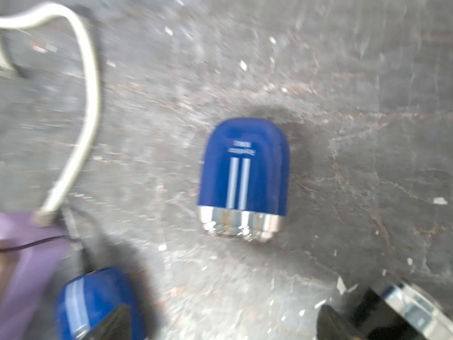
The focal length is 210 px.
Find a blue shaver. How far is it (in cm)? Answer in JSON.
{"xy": [245, 169], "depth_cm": 12.5}
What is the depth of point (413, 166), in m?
0.14
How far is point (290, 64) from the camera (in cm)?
15.7
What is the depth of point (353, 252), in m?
0.14
